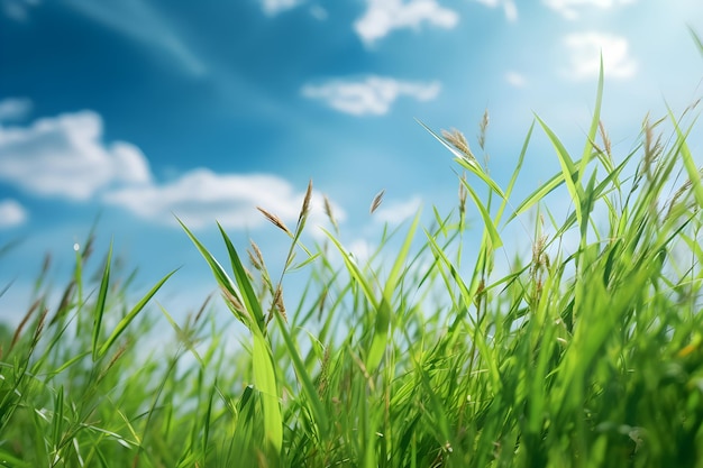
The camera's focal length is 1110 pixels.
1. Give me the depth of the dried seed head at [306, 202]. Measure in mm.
845 millimetres
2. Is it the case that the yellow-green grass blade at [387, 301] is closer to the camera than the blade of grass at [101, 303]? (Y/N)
Y
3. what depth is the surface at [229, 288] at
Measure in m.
0.842 metres
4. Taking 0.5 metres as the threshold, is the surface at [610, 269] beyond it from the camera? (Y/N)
Y
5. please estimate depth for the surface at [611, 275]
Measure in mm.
864 millimetres
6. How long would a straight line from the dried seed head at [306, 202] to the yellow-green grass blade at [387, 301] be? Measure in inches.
4.5 inches
